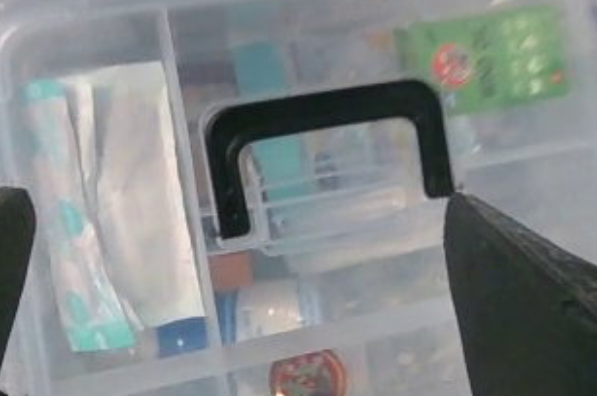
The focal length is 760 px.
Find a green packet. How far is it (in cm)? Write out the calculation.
Position in the image: (487, 61)
Edges: (476, 16), (490, 110)
Size in pixels = √((490 - 476)² + (110 - 16)²) = 95 px
Physical size ≈ 3.3 cm
Depth = focal length · physical size / size in pixels = 760 · 3.3 / 95 = 26.4 cm
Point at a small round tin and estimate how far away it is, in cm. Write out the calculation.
Position in the image: (310, 381)
Edges: (273, 393), (346, 380)
Size in pixels = √((346 - 273)² + (393 - 380)²) = 74 px
Physical size ≈ 2.5 cm
Depth = focal length · physical size / size in pixels = 760 · 2.5 / 74 = 25.7 cm
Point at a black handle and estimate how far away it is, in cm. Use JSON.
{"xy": [249, 123], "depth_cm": 23.6}
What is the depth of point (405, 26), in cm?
25.4
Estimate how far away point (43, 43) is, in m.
0.228
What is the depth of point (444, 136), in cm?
24.8
